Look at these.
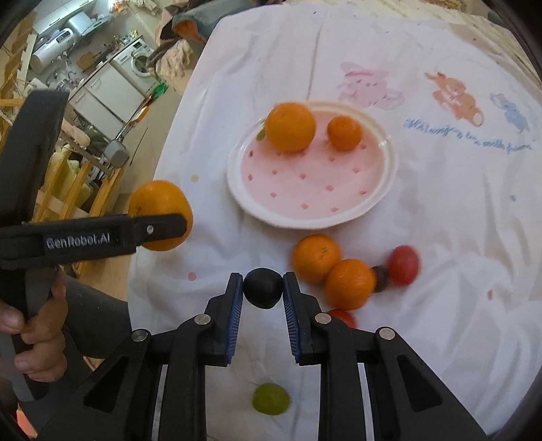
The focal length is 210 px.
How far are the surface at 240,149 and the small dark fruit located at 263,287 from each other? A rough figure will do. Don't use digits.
Two hundred three millimetres.

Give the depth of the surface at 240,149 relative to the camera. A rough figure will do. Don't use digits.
Two hundred sixty-three millimetres.

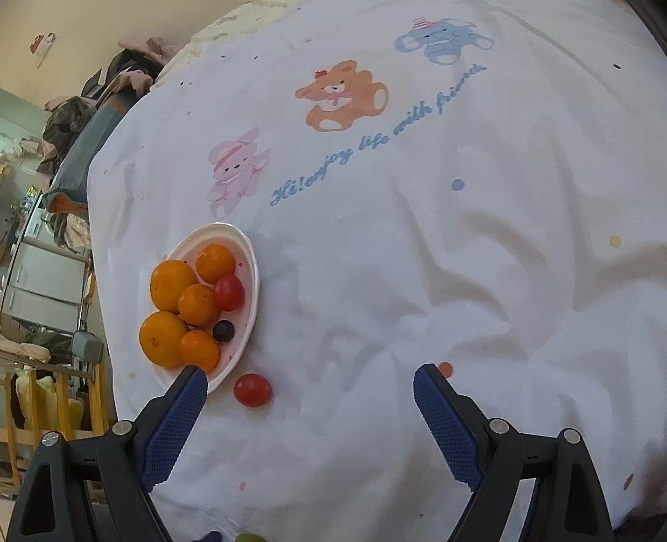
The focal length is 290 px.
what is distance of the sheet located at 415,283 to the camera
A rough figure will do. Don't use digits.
One hundred ninety-nine millimetres.

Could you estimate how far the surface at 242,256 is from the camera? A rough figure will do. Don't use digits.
Two hundred eighty-four millimetres.

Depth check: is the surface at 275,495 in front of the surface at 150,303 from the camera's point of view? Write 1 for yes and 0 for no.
1

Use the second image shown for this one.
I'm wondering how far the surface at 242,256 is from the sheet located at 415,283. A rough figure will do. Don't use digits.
One hundred seventy-five millimetres.

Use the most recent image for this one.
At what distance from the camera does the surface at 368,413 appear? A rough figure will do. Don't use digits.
One hundred seventy-eight millimetres.

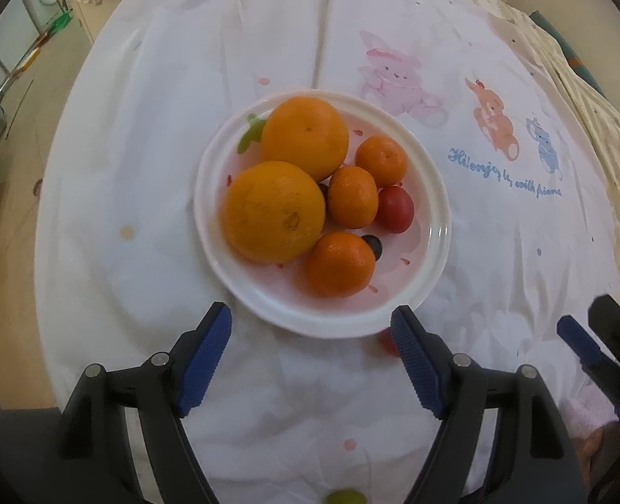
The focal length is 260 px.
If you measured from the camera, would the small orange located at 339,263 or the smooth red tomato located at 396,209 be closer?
The small orange.

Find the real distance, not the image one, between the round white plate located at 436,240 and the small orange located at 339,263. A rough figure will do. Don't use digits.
Ninety-three millimetres.

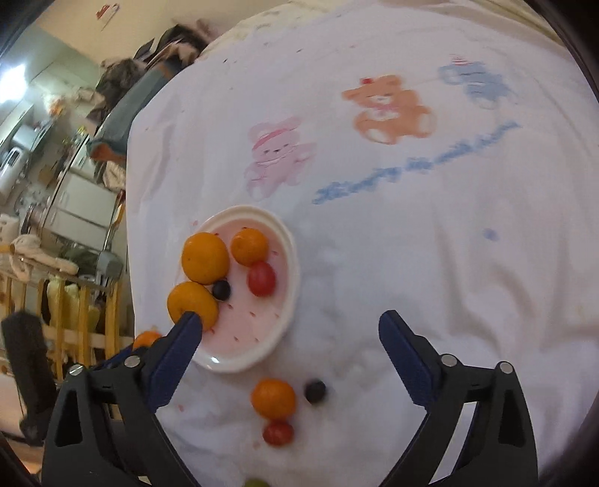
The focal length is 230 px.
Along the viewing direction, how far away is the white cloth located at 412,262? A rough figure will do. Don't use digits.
One hundred seventy-eight millimetres.

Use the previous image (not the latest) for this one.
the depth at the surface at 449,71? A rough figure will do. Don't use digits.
Two hundred fifty-eight millimetres.

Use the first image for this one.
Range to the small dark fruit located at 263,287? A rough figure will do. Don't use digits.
One hundred eleven millimetres.

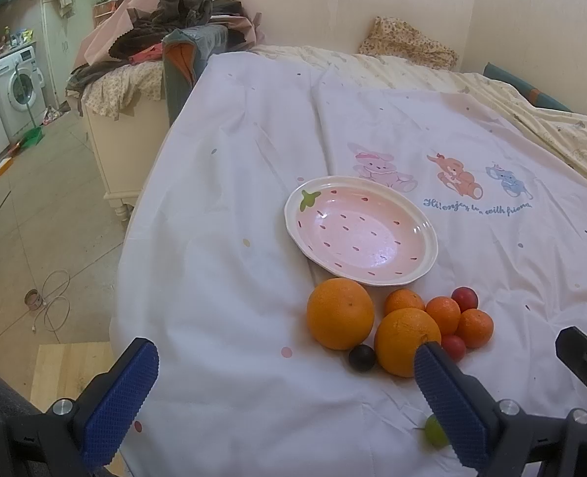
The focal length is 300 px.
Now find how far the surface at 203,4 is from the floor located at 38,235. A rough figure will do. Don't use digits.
One thousand one hundred nineteen millimetres.

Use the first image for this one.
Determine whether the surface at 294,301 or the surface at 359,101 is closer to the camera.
The surface at 294,301.

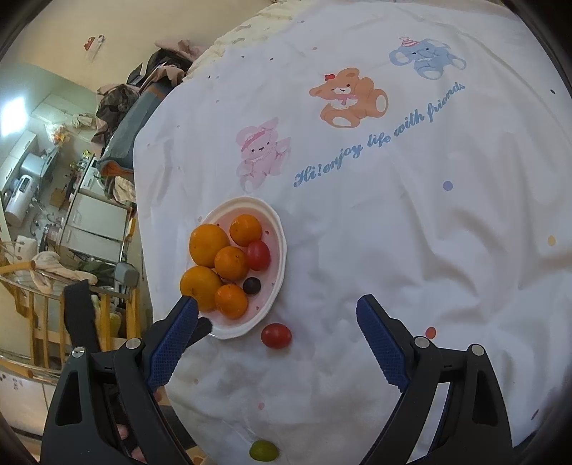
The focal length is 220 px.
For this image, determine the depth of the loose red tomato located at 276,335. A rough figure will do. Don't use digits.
Two hundred fifteen millimetres.

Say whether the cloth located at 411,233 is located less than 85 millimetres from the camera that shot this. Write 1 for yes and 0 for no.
0

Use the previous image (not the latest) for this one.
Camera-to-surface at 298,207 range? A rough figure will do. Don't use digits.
Three hundred eighty-three millimetres.

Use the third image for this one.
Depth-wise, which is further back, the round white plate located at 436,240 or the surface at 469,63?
The surface at 469,63.

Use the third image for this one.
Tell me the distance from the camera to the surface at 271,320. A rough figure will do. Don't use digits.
One hundred forty-seven millimetres.

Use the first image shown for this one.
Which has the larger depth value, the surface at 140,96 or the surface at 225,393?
The surface at 140,96.

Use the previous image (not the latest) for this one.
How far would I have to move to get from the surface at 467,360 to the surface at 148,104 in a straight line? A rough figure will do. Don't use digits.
Nine hundred sixteen millimetres.

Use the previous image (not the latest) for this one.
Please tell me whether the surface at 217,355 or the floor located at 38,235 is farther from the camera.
The floor located at 38,235.

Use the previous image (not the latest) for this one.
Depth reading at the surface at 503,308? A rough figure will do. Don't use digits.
Three hundred four millimetres.

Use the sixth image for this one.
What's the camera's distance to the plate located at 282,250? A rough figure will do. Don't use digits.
Two hundred thirty-nine millimetres.

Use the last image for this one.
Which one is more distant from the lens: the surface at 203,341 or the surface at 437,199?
The surface at 203,341.

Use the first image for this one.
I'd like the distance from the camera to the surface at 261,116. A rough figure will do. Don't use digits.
Two hundred ninety-five millimetres.

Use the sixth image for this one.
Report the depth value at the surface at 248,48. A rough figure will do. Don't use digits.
Five hundred twelve millimetres.

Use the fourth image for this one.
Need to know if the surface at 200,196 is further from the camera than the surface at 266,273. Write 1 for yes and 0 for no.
1

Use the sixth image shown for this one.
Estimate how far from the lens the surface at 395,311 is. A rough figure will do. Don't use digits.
One hundred sixty-nine millimetres.

